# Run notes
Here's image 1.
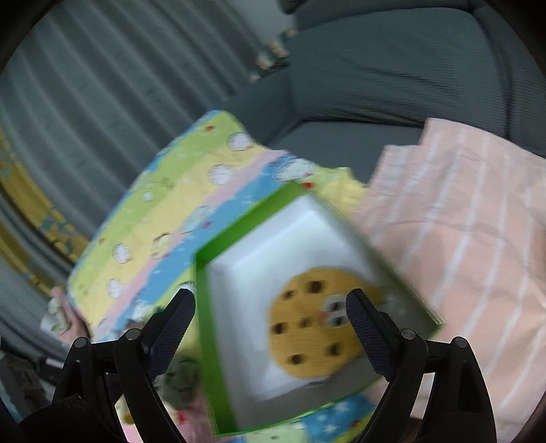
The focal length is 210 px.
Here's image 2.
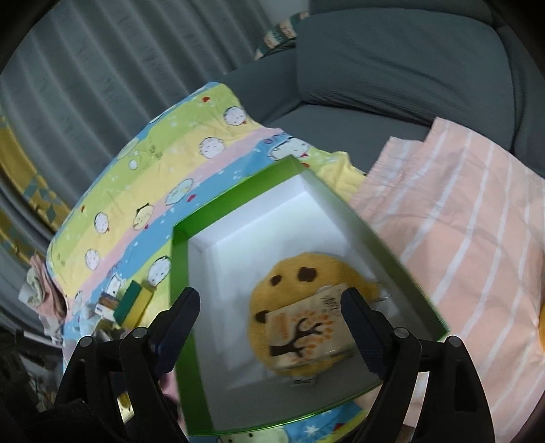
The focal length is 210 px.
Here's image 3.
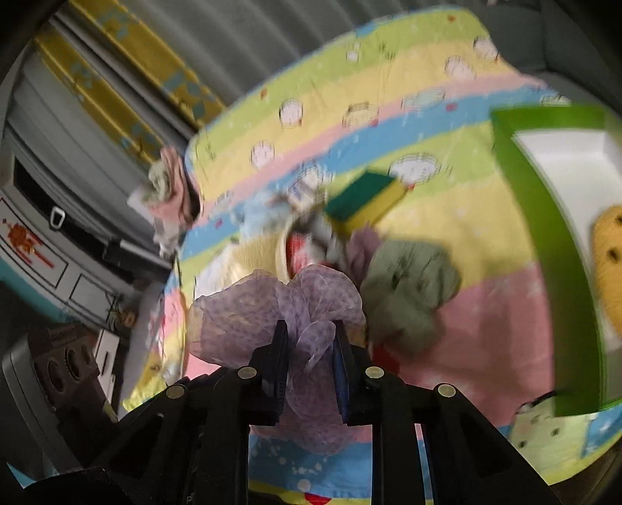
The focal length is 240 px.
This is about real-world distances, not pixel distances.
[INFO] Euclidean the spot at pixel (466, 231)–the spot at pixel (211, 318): 22.2 cm
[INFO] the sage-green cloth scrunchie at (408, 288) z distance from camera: 17.0 cm
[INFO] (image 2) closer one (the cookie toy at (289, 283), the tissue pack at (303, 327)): the tissue pack
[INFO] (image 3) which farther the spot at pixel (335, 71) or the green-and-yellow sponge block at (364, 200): the spot at pixel (335, 71)
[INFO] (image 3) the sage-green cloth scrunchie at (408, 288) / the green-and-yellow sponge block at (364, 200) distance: 12.5 cm
